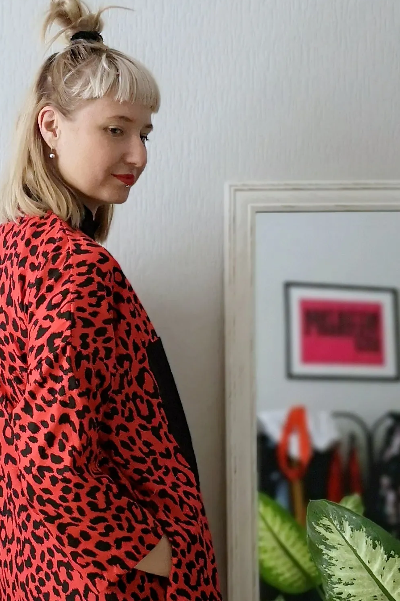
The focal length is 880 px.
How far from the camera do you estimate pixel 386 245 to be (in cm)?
162

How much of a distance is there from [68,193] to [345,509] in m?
0.60

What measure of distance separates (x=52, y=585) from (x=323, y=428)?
0.62 meters

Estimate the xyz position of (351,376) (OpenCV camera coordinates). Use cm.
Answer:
(27, 14, 158)

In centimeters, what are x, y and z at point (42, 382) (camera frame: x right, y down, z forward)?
(-20, 10, 110)

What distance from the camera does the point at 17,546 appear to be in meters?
1.17

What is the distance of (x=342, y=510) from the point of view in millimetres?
1189

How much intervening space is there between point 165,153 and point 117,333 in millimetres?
581

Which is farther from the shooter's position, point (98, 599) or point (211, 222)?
point (211, 222)

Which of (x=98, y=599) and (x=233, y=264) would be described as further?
(x=233, y=264)

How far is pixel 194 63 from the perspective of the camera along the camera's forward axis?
1680 mm

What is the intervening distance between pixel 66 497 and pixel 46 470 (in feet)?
0.14

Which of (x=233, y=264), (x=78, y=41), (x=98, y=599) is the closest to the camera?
(x=98, y=599)

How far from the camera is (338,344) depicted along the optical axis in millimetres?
1589

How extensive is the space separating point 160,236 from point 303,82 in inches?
15.4

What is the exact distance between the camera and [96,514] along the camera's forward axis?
1083 millimetres

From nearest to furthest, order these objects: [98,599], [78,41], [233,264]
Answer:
[98,599]
[78,41]
[233,264]

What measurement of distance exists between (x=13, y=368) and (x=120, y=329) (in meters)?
0.15

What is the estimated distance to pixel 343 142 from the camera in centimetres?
167

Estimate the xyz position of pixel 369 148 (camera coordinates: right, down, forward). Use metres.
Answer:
(0.31, -0.28, 1.67)

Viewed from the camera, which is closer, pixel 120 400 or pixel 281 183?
pixel 120 400

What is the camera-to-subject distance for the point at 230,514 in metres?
1.53

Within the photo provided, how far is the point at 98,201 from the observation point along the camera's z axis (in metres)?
1.35
